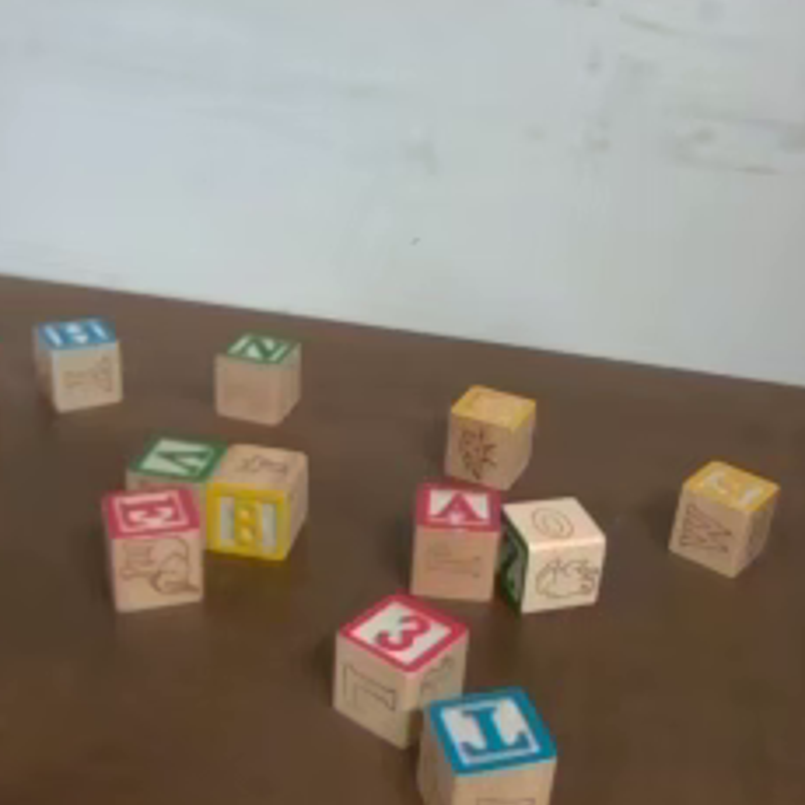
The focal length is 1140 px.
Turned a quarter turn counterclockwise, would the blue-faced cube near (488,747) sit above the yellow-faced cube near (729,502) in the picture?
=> no
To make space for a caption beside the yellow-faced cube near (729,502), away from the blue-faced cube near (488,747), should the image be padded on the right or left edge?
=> right
